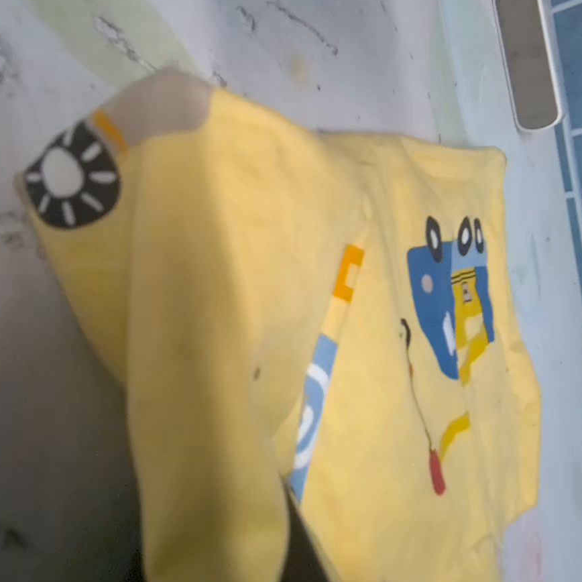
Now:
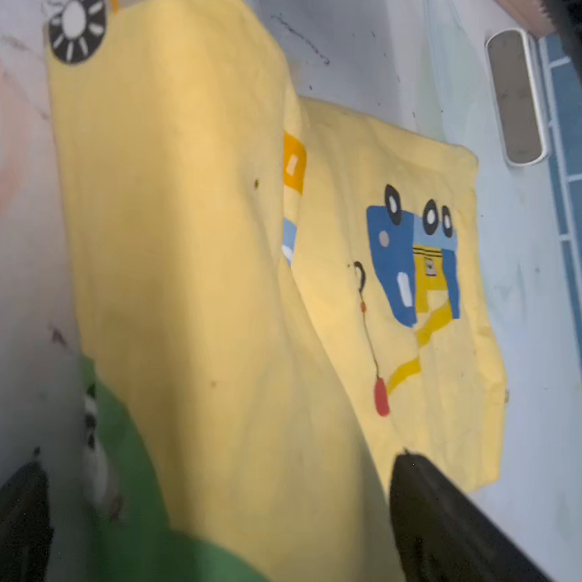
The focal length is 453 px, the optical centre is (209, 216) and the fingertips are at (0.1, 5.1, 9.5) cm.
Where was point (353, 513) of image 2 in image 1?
out of view
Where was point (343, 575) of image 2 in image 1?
out of view
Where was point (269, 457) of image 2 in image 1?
out of view
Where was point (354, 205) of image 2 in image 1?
[396, 254]
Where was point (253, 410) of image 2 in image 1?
out of view
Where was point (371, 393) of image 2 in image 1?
[427, 474]
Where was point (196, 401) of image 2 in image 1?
out of view
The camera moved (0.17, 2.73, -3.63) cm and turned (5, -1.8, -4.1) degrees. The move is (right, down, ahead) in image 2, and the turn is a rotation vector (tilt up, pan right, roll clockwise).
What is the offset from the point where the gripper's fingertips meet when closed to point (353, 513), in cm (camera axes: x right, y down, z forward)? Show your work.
Match in image 1: out of view, so can't triangulate
Depth by eye ≈ 9.0 cm
Right of the camera ≈ 2.8 cm
Down from the camera ≈ 5.5 cm
From the fingertips = (right, down, depth) − fingertips = (2.8, 5.5, 9.0) − (0.1, 5.1, 9.5) = (2.7, 0.4, -0.5) cm
Between the fingers? maybe
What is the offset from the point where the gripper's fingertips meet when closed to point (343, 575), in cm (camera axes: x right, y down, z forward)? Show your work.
Match in image 1: out of view, so can't triangulate
Depth by eye ≈ 8.5 cm
Right of the camera ≈ 2.5 cm
Down from the camera ≈ 6.3 cm
From the fingertips = (right, down, depth) − fingertips = (2.5, 6.3, 8.5) − (0.1, 5.1, 9.5) = (2.4, 1.2, -1.0) cm
Between the fingers? maybe
